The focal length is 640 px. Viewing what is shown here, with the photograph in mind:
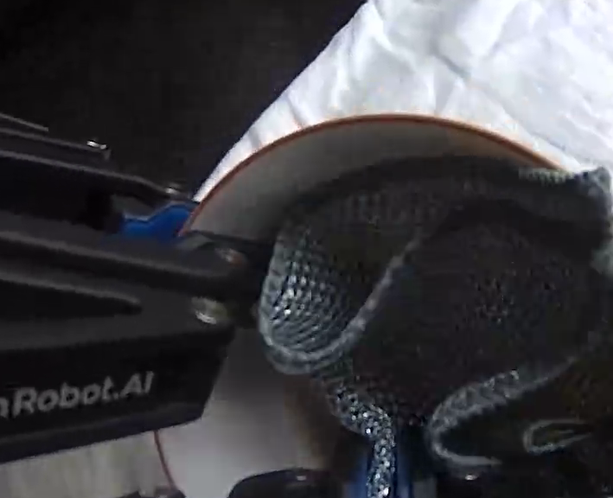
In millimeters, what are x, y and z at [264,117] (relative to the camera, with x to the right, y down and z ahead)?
(-18, -54, 260)

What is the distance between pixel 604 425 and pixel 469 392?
2.3 centimetres

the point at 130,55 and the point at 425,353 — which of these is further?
the point at 130,55

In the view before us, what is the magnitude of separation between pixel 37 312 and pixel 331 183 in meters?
0.06

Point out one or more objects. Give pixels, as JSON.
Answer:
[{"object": "mesh scrubber", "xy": [449, 304]}]

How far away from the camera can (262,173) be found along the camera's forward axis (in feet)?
0.37

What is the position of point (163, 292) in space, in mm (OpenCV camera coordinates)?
(-22, 7, 99)

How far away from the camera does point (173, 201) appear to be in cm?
13.8

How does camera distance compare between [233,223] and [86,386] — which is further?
[233,223]

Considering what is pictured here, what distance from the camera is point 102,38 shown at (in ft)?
1.16

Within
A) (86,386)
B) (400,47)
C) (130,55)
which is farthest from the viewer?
(130,55)

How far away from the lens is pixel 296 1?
304 mm

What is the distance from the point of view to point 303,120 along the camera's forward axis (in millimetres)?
253

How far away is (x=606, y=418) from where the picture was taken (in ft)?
0.30

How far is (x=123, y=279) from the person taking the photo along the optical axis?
0.09 m

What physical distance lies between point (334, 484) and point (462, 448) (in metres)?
0.02

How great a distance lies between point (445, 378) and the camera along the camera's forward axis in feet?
0.34
